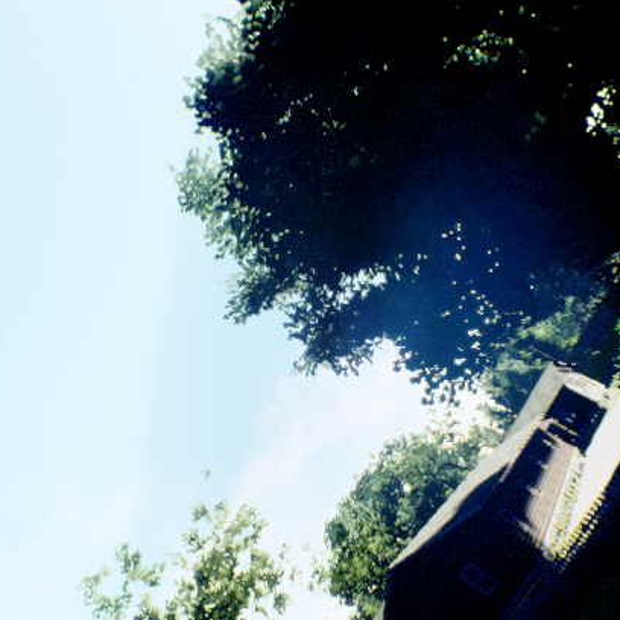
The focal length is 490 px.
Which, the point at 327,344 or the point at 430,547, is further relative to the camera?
the point at 327,344

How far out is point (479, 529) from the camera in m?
23.2

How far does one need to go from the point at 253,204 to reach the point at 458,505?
20.8 m

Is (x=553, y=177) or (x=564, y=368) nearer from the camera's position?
(x=553, y=177)

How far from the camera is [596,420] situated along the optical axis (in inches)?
1779

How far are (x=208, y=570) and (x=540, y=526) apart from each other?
18.2 m

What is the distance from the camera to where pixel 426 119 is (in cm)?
2222

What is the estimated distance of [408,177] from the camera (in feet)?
74.7

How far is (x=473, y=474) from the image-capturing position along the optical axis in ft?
119

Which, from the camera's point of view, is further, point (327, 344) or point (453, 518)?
point (327, 344)

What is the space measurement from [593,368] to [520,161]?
6403 cm

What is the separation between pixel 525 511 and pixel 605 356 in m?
57.0

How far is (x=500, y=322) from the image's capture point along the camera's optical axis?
28.8 metres

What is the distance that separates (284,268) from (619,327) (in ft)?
85.7

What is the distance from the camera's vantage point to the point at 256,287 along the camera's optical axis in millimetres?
32022

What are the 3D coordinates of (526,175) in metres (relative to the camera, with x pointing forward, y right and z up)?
(22.18, 9.73, 5.99)

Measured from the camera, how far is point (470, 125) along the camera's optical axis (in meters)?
24.2

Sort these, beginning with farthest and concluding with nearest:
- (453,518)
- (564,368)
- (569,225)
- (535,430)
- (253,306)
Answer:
(564,368) > (535,430) > (253,306) > (453,518) > (569,225)

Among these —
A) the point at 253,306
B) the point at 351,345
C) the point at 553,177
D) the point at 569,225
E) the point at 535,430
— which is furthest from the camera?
the point at 535,430

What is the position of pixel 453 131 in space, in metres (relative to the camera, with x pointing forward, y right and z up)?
(21.76, 6.27, 7.72)

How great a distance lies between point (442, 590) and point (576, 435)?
25217 mm

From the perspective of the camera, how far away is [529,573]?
21832 millimetres

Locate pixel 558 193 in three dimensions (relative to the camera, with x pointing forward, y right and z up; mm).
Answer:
(21698, 10972, 5088)
